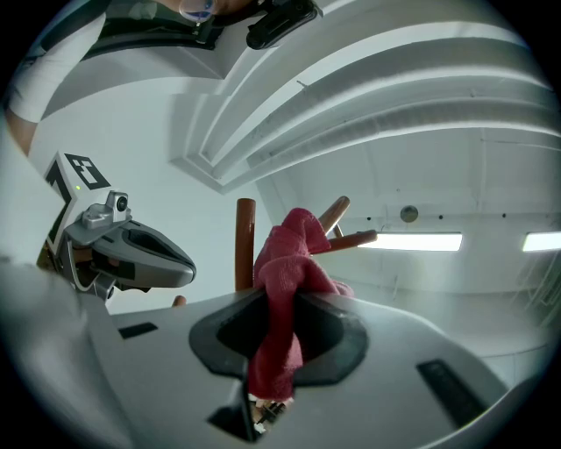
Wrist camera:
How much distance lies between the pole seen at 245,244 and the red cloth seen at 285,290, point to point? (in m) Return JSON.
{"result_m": 0.05}
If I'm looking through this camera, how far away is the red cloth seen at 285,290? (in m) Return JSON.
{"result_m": 0.09}
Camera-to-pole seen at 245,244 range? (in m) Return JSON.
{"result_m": 0.12}
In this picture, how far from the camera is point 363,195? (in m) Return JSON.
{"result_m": 1.50}
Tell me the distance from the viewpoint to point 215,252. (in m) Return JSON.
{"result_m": 1.25}
